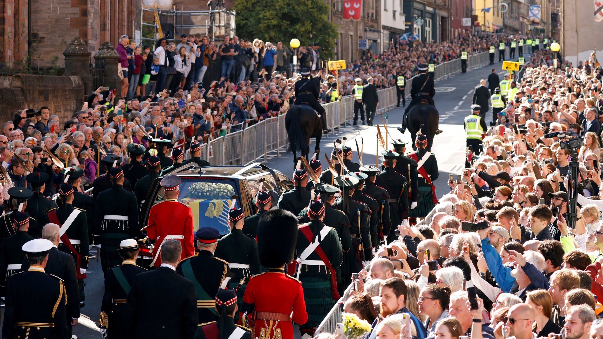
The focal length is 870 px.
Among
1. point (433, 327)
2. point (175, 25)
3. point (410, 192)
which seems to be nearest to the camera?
point (433, 327)

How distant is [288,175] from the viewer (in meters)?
18.9

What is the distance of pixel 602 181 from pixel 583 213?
2.93 m

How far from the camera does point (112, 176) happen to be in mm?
10539

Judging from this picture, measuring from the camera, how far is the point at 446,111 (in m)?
36.4

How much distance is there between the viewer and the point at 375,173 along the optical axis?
11328 millimetres

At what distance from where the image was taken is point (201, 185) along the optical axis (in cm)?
987

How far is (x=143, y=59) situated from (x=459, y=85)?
27975 millimetres

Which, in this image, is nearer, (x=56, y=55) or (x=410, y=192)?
(x=410, y=192)

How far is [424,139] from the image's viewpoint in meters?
14.1

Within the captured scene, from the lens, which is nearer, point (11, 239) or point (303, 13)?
point (11, 239)

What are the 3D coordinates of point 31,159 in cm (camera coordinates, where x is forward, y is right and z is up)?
(1212, -374, 14)

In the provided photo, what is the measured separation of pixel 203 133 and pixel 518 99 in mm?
10055

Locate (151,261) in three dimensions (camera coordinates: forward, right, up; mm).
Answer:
(9727, -1674, -1022)

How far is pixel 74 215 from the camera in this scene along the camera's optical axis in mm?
9672

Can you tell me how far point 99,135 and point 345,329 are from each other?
9.45m

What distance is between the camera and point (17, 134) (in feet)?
43.2

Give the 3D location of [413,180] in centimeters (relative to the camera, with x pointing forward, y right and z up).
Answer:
(1288, 165, -16)

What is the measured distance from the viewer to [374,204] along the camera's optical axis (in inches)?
412

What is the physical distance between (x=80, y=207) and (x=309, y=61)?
86.5ft

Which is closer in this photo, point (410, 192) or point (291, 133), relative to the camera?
point (410, 192)

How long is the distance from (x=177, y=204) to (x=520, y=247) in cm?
359

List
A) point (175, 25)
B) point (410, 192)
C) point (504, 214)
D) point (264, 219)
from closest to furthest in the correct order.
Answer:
1. point (264, 219)
2. point (504, 214)
3. point (410, 192)
4. point (175, 25)
